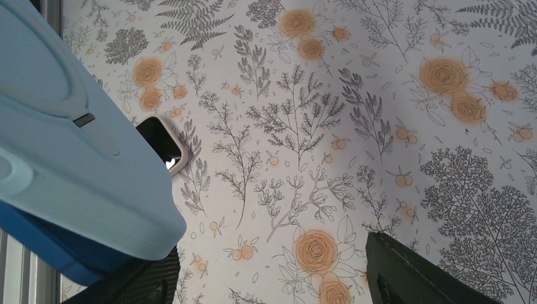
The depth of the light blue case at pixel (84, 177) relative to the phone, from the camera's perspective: closer.
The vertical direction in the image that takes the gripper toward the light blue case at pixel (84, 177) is up.
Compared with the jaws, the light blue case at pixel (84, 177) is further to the left in the image.
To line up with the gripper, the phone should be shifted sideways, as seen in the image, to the right.
